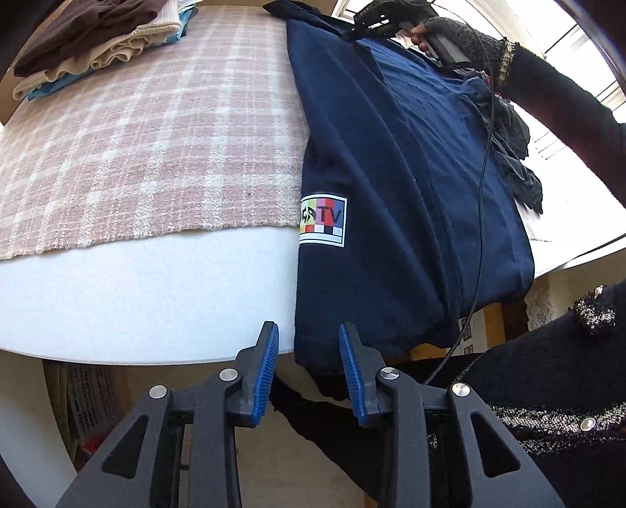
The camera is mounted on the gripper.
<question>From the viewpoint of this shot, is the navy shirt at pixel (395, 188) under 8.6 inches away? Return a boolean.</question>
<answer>true</answer>
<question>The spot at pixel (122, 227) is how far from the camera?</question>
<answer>10.7 centimeters</answer>
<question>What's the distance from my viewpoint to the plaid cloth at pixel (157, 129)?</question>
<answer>13.1 centimeters</answer>
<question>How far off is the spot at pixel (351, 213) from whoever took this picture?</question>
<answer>14.0 centimeters</answer>
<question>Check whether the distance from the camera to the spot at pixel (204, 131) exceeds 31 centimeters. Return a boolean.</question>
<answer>false</answer>
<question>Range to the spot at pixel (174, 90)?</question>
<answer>14.6 centimeters</answer>
